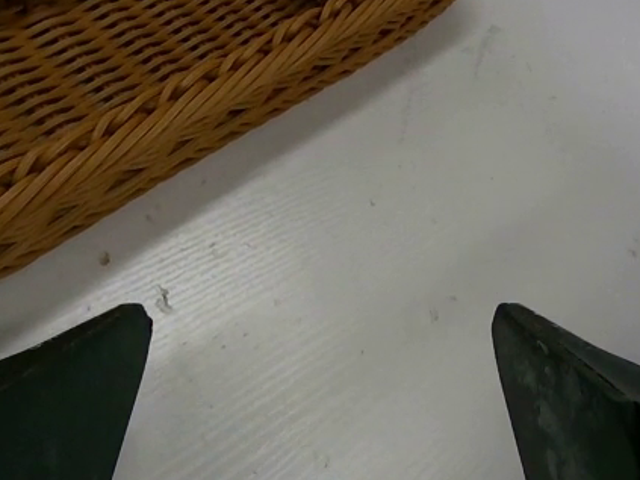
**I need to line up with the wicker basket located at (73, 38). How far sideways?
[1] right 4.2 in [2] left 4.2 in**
[2]

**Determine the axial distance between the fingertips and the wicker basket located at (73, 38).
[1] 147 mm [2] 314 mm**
[1]

